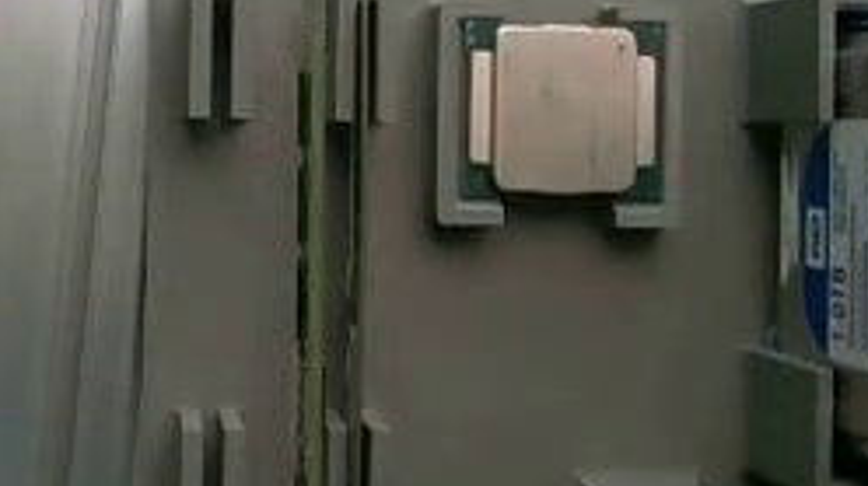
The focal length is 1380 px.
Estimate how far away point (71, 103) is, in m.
0.36
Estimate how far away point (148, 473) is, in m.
0.35
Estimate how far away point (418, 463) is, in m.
0.36
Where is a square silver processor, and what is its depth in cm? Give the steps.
Position in the image: (568, 82)
Edge pixels: (556, 26), (556, 194)
Apparent size = 194 - 26 = 168 px
Actual size ~ 4.3 cm
Depth = focal length * actual size / apparent size = 1380 * 4.3 / 168 = 35.3 cm
